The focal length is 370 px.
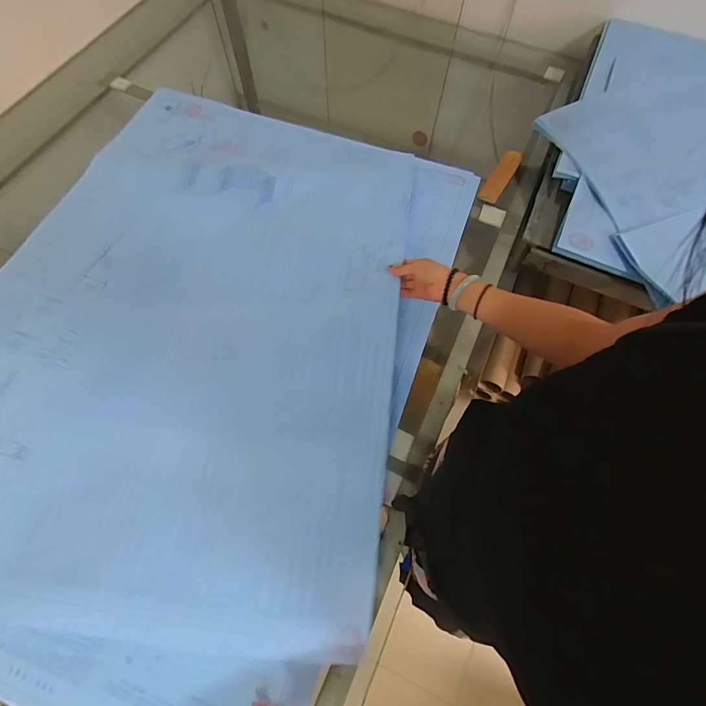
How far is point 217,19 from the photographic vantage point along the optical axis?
138.3cm

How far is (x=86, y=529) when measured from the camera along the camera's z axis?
1.898ft

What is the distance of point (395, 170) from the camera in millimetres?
861

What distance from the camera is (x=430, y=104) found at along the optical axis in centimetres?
139.7

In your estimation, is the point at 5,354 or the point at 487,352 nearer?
the point at 5,354

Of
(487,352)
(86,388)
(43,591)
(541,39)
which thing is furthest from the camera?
(541,39)

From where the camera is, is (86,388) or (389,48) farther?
(389,48)

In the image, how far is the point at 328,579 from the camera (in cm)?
50.3

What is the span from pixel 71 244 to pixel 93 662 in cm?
77.9

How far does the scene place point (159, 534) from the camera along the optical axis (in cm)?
55.9

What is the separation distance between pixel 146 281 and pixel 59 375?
235 millimetres

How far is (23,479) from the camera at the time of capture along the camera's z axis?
2.023 ft

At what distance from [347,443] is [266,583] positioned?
22.6cm

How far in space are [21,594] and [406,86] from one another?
1.704m

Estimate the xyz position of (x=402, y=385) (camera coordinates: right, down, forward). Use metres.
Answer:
(0.090, 0.060, 0.666)

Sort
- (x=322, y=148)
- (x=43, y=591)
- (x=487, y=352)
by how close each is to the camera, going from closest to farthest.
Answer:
(x=43, y=591)
(x=322, y=148)
(x=487, y=352)

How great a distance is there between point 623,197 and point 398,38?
0.874 m

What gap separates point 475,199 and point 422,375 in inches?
17.54

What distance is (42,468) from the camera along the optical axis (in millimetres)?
622

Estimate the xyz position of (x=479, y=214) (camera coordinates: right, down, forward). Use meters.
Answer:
(0.295, -0.321, 0.858)

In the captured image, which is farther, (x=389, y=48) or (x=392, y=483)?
(x=389, y=48)

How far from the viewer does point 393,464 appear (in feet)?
2.115

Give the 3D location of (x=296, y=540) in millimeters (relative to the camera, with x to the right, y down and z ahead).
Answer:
(-81, 270, 526)
